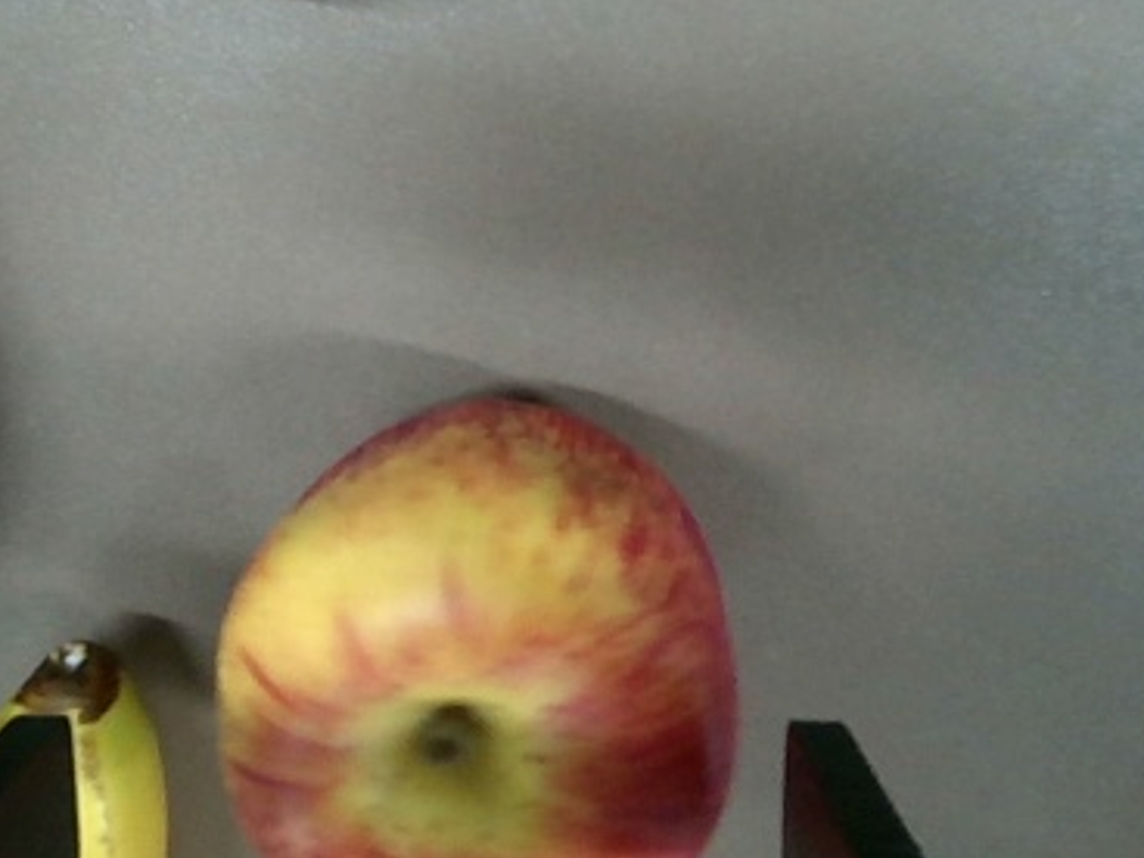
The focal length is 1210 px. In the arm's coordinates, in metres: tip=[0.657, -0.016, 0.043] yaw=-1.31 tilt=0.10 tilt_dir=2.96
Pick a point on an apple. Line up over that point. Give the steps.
Apple: at (480, 725)
Where the gripper would land: (428, 785)
Error right in the picture ≈ 0.008 m
Error up in the picture ≈ 0.019 m
Picture right, in the arm's axes = (cos(yaw), sin(yaw)) = (cos(-1.31), sin(-1.31)) = (0.258, -0.966)
Picture up, in the arm's axes = (-sin(yaw), cos(yaw)) = (0.966, 0.258)
Move = error right × picture right + error up × picture up = 0.008 × (0.258, -0.966) + 0.019 × (0.966, 0.258) = (0.020, -0.003) m
Goal = tip + move = (0.657, -0.016) + (0.020, -0.003) = (0.677, -0.019) m
Length of the move = √(0.020² + (-0.003)²) = 0.02022 m
Lined up before the move (within 0.02 m)? 0.02022 ≥ 0.02, so no
